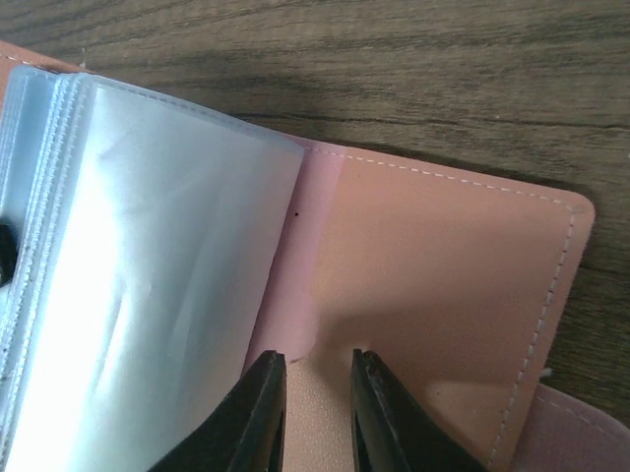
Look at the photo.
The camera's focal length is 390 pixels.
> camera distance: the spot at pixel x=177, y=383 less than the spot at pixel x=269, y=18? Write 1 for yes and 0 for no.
1
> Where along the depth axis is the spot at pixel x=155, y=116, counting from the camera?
8.6 cm
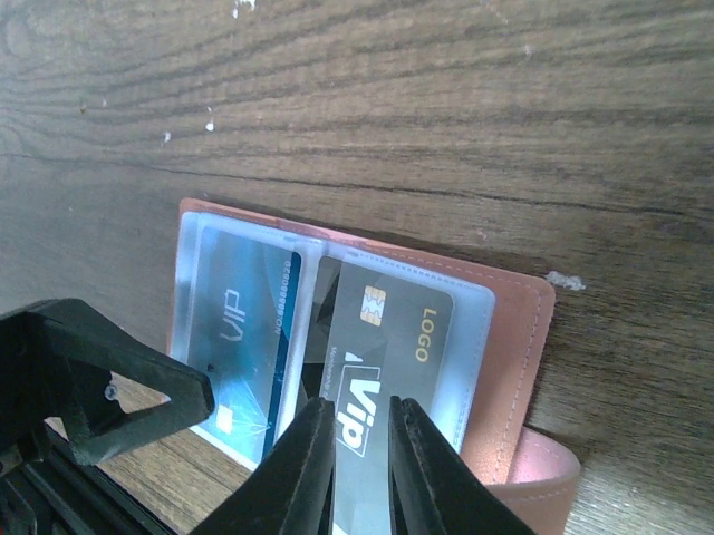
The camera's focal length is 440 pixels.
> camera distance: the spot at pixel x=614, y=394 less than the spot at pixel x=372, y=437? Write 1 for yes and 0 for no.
1
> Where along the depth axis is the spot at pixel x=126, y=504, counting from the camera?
24.9 cm
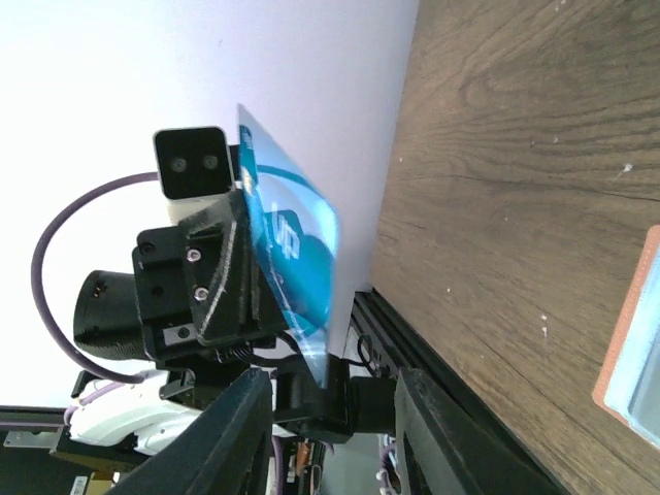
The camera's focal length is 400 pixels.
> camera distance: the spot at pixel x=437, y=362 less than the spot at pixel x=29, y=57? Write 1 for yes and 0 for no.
1
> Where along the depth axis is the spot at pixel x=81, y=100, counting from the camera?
62.6 cm
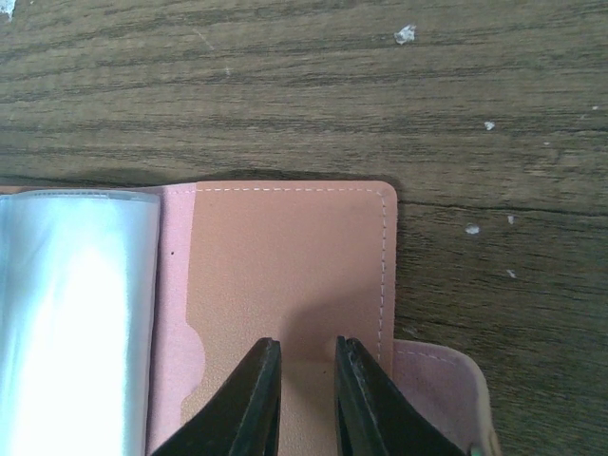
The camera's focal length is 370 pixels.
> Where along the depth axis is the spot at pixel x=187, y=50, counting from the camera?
12.9 cm
